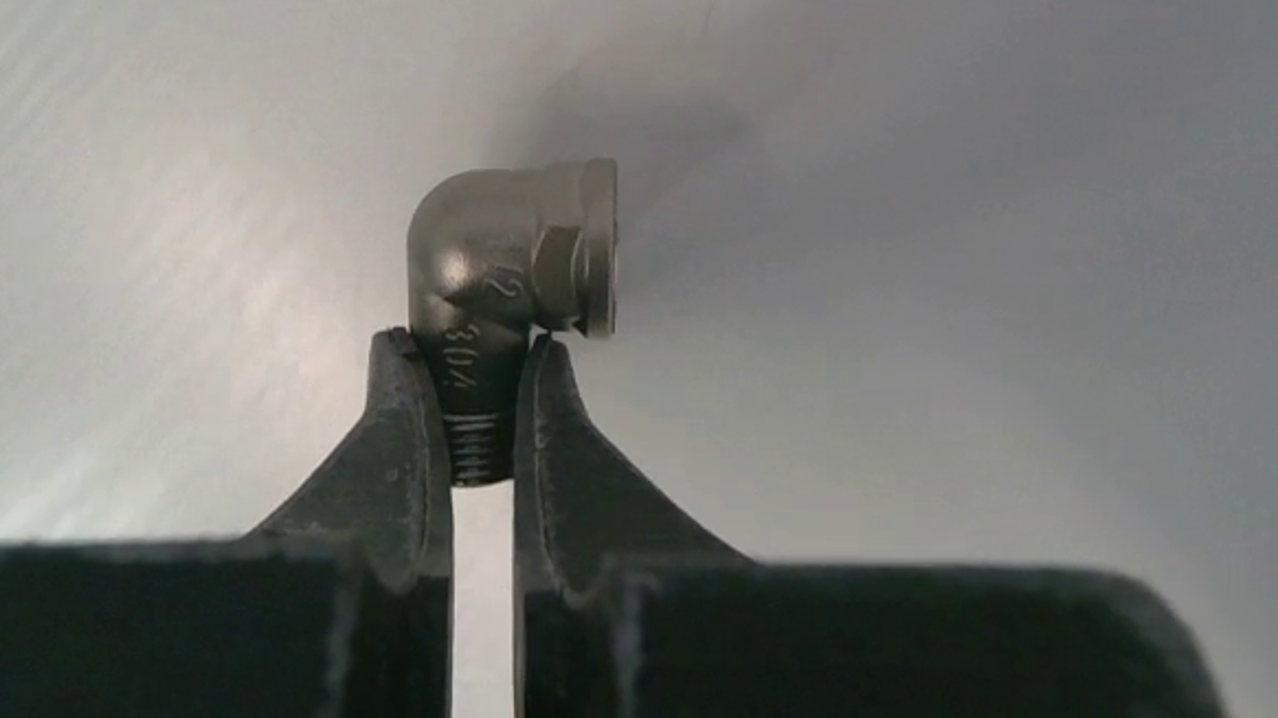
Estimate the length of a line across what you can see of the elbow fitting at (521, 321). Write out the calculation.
Physical size ≈ 2.8 cm
Edges: (409, 325), (613, 319)
Size in pixels = √((613 − 409)² + (325 − 319)²) = 204 px
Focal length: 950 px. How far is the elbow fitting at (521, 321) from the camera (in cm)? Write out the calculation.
Depth = focal length × physical size ÷ size in pixels = 950 × 2.8 ÷ 204 = 13.0 cm
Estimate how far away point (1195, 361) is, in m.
0.148
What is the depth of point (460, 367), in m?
0.126
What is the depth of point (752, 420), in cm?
16.1
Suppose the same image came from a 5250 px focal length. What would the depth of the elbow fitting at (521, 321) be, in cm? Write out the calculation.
Depth = focal length × physical size ÷ size in pixels = 5250 × 2.8 ÷ 204 = 72.1 cm
